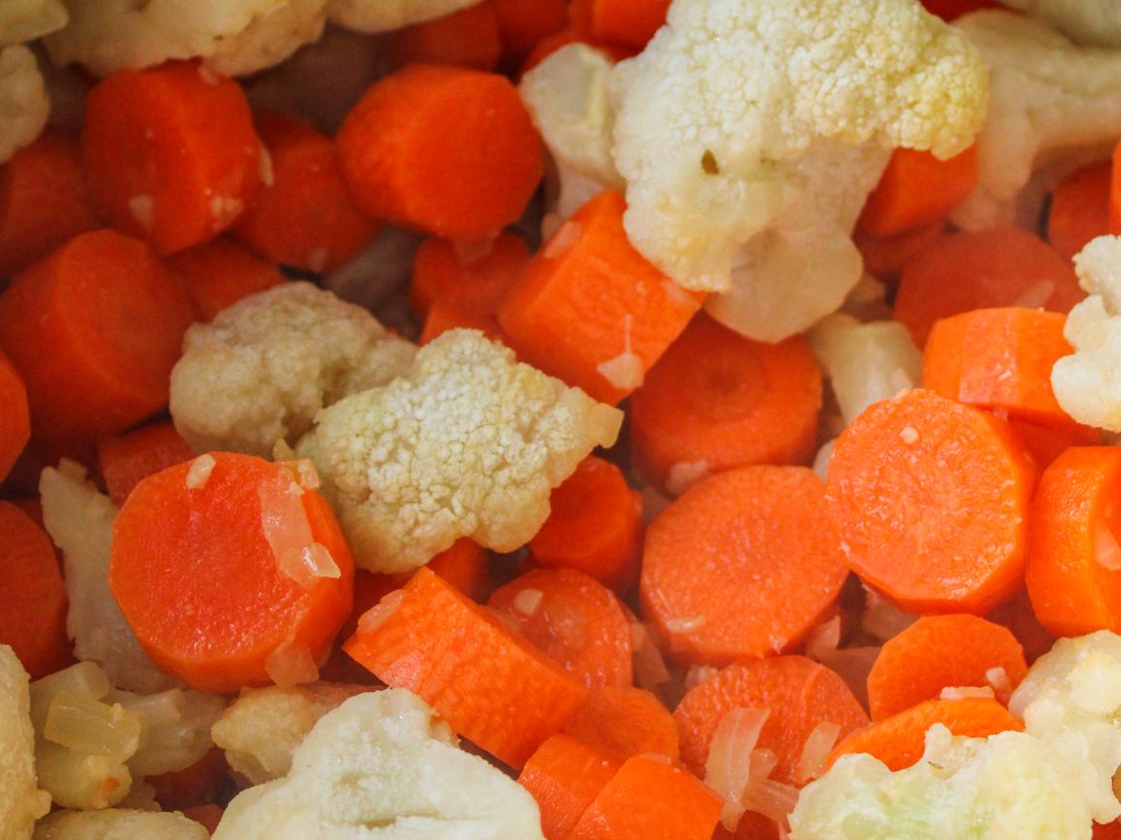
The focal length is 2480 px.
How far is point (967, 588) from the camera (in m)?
0.311
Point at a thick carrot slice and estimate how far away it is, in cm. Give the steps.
Location: (231, 574)
Edge pixels: (130, 492), (328, 650)
Span in the image = √((328 − 130)² + (650 − 492)²) = 253 px
True span ≈ 3.0 cm
Distance = focal length × true span ÷ span in the image = 2480 × 3.0 ÷ 253 = 29.4 cm
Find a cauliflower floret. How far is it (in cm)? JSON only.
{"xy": [779, 120], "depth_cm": 31.7}
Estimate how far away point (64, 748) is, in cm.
29.1
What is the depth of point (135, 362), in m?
0.322
